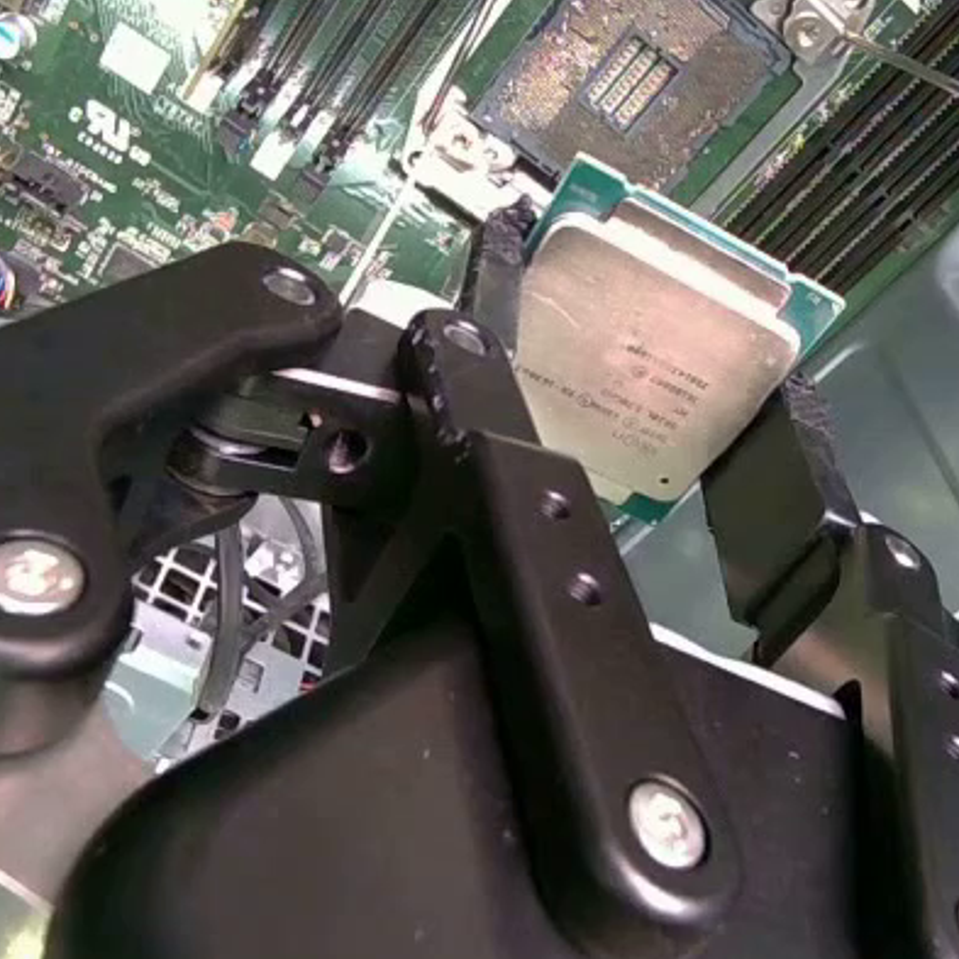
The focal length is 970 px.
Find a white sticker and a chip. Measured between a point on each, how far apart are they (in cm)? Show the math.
White sticker: pixel (135, 59), depth ≈ 22.6 cm
Chip: pixel (645, 64), depth ≈ 22.6 cm
Gap across the image ≈ 12.0 cm
Depth gap = 22.6 - 22.6 = 0.0 cm
Total distance = √(gap across the image² + depth gap²) = √(12.0² + 0.0²) = 12.0 cm
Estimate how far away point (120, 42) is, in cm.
22.4
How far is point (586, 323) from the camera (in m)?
0.143
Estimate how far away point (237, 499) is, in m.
0.102
